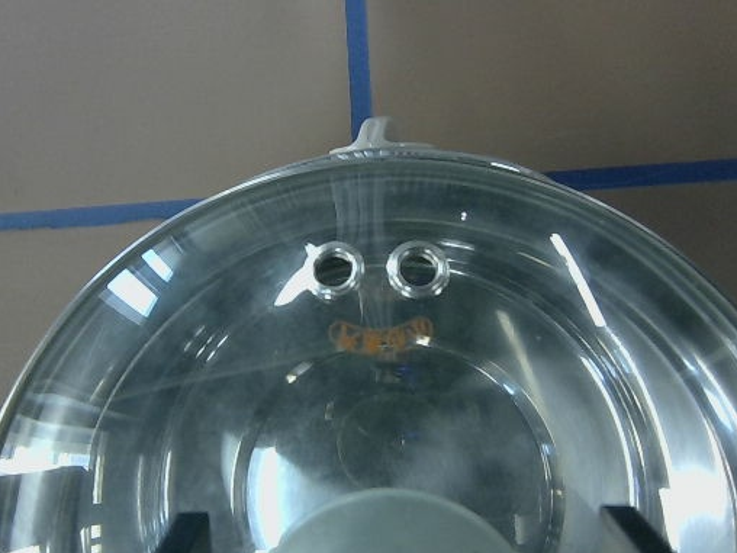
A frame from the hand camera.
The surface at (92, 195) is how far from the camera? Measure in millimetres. 330mm
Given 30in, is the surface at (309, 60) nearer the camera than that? yes
